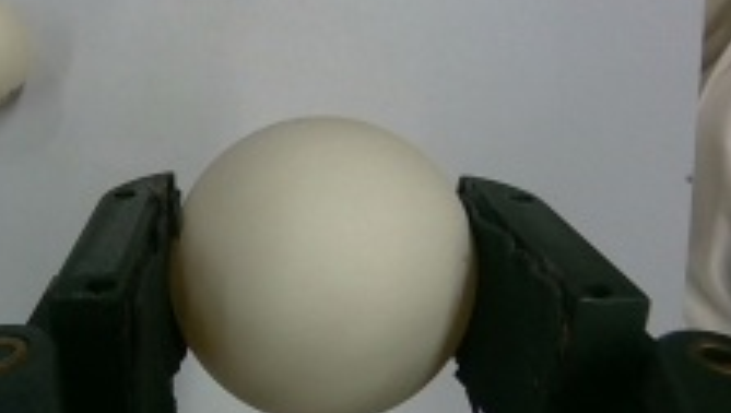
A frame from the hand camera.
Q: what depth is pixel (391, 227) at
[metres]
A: 0.077 metres.
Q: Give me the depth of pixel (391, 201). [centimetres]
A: 7.8 centimetres.
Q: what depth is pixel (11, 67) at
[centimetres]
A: 22.1 centimetres.
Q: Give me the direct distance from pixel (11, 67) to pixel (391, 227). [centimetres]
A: 19.3 centimetres.
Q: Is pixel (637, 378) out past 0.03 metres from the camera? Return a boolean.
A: True
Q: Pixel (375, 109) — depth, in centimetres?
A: 26.5 centimetres.
